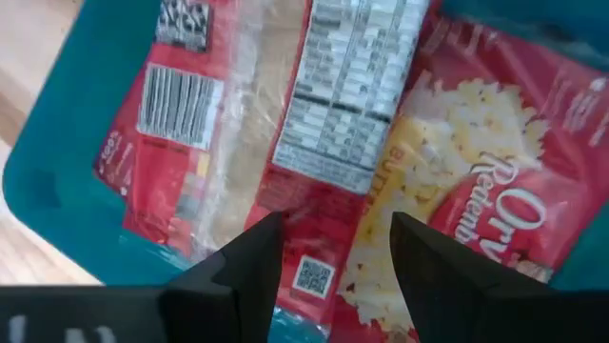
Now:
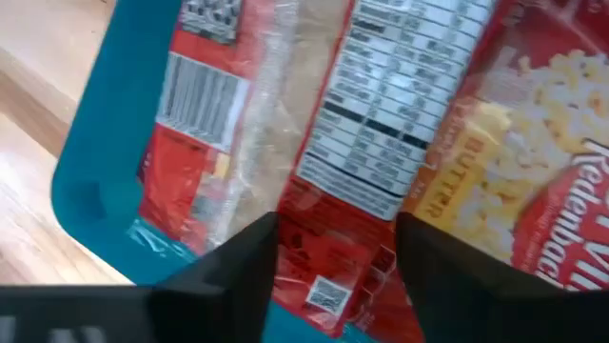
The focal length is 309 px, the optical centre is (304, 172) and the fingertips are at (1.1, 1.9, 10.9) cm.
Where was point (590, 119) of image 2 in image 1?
[486, 136]
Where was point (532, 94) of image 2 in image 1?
[443, 112]
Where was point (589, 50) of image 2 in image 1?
[486, 80]
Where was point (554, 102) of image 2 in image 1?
[459, 120]
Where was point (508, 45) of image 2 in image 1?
[426, 69]
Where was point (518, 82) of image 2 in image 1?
[433, 101]
